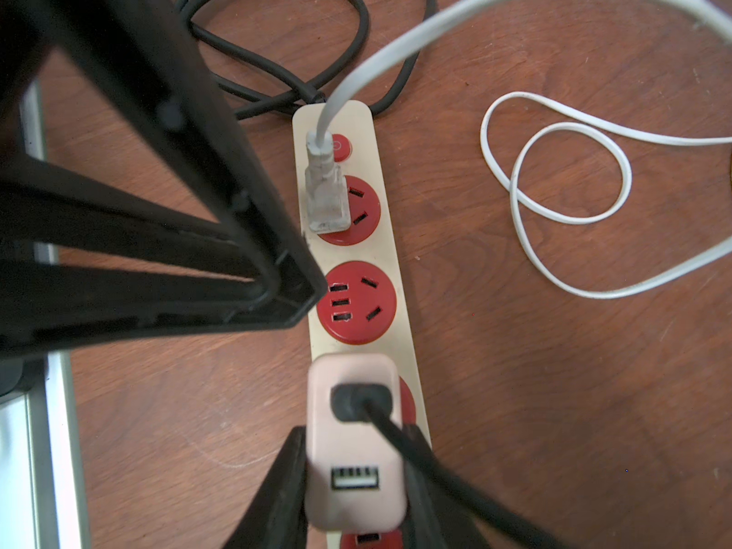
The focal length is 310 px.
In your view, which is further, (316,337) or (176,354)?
(176,354)

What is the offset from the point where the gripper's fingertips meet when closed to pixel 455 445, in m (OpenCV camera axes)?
(0.045, 0.027, 0.054)

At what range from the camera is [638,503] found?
0.15 metres

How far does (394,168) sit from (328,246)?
0.07 metres

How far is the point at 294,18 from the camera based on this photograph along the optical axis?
22.1 cm

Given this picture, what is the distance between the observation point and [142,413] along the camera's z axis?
14.9 cm

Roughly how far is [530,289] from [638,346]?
60mm

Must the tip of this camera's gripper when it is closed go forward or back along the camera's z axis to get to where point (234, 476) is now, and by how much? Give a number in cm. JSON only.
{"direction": "forward", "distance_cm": 4.7}

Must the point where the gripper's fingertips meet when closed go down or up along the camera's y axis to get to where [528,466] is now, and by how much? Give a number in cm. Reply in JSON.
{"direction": "down", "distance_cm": 3.5}

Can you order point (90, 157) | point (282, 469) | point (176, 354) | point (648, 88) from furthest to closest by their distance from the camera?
point (648, 88), point (90, 157), point (176, 354), point (282, 469)

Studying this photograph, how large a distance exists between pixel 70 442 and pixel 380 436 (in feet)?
0.54

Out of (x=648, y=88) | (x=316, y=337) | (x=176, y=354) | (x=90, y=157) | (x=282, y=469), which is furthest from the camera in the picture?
(x=648, y=88)

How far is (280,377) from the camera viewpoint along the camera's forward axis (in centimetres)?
15.5

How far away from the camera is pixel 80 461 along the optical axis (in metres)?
0.14

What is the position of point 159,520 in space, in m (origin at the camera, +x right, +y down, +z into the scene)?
(-0.093, 0.104, 0.138)

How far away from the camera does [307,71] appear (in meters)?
0.21

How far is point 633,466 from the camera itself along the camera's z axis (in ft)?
0.50

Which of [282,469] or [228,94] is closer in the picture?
[282,469]

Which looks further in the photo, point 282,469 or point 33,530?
point 33,530

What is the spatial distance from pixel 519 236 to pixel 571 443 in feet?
0.33

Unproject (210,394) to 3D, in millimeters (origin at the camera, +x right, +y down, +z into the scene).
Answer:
(-78, 55, 152)

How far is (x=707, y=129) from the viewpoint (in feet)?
0.68

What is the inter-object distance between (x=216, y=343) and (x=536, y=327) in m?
0.17

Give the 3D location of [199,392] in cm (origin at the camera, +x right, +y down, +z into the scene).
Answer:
(-8.3, 5.5, 15.2)

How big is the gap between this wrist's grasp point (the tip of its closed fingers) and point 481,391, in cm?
8.6

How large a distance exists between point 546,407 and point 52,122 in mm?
331

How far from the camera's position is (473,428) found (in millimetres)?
152
